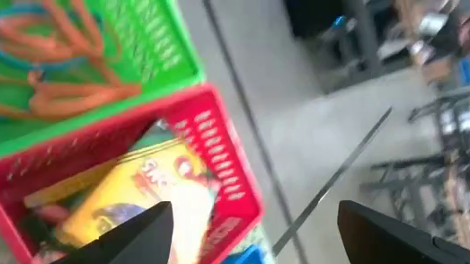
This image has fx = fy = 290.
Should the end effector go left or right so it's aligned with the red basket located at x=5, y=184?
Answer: Easy: left.
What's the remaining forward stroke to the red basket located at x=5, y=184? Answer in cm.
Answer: 4.6 centimetres along the approach axis.
